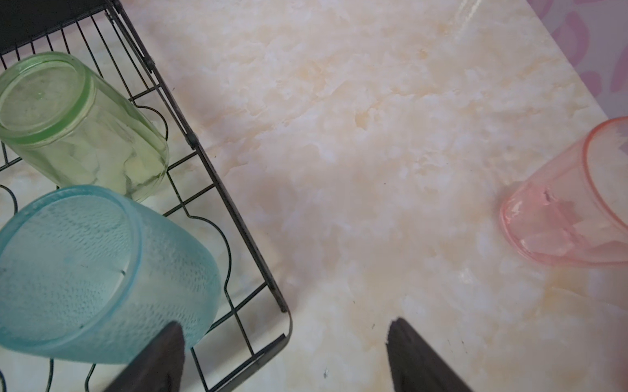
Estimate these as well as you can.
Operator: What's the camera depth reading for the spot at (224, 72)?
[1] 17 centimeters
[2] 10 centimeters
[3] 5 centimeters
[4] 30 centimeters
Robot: [4]
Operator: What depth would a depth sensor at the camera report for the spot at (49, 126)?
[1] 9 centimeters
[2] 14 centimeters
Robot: [2]
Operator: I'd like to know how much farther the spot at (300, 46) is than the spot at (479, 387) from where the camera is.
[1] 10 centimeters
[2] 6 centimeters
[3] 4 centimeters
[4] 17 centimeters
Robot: [1]
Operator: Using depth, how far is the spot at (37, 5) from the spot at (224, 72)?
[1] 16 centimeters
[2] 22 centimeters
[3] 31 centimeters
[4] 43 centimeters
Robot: [2]
